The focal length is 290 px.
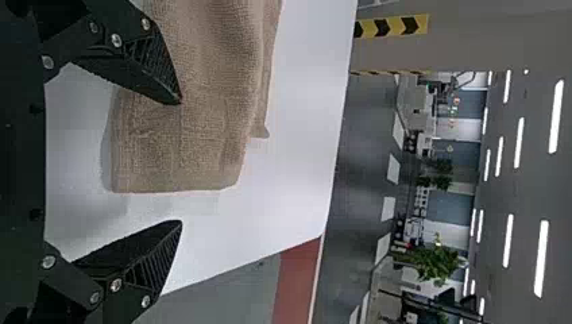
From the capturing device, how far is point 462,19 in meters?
1.832

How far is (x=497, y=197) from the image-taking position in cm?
859.7

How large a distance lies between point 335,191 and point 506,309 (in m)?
5.936

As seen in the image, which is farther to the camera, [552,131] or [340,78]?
[552,131]

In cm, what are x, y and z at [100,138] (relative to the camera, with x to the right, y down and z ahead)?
(-11.5, -1.4, 17.6)

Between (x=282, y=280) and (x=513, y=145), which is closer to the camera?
(x=282, y=280)

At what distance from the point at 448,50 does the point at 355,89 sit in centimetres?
144.0

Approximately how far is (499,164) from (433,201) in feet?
14.451

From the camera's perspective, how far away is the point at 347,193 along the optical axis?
12.152 feet

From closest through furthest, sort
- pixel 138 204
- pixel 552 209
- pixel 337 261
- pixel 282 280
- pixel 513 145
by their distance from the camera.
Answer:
pixel 138 204, pixel 282 280, pixel 337 261, pixel 552 209, pixel 513 145

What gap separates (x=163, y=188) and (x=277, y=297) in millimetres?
2429

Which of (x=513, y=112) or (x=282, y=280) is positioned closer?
(x=282, y=280)

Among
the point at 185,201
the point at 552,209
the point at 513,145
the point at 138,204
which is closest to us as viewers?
the point at 138,204

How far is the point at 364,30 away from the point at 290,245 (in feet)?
6.895

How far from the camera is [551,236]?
4.615m

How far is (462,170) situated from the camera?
12.436m

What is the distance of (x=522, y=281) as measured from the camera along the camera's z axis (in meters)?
5.583

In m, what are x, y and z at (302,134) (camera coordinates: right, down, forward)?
(0.017, -0.036, 0.402)

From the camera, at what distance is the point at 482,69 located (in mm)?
2373

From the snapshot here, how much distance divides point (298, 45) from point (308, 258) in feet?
8.876

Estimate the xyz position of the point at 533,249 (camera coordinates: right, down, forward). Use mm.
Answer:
(4444, 1614, 5305)

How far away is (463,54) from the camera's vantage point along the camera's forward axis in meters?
2.198

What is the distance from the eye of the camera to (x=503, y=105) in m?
9.221
